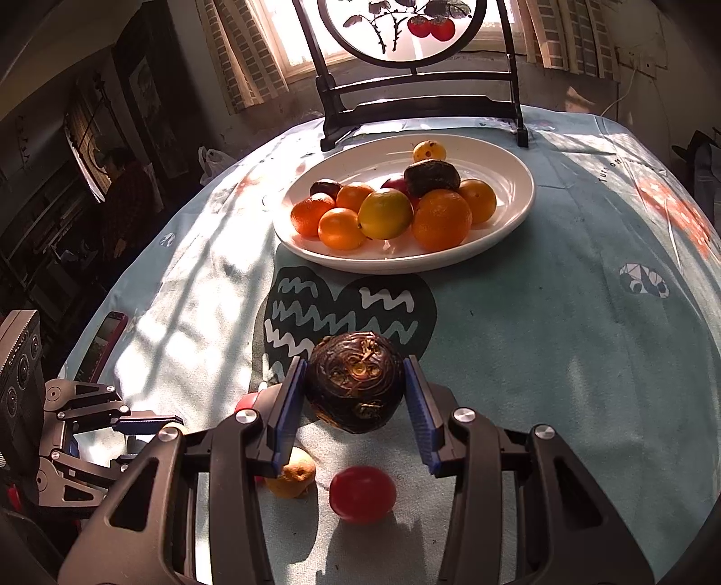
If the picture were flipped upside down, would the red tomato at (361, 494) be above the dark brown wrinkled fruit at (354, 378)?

yes

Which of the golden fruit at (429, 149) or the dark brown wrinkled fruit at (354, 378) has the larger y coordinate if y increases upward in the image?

the golden fruit

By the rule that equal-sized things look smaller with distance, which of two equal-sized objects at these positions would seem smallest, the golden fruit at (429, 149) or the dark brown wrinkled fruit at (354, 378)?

the golden fruit

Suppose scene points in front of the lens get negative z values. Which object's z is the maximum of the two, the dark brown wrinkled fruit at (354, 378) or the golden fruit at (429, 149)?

the dark brown wrinkled fruit

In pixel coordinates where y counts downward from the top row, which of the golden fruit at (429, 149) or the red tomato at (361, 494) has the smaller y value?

the golden fruit

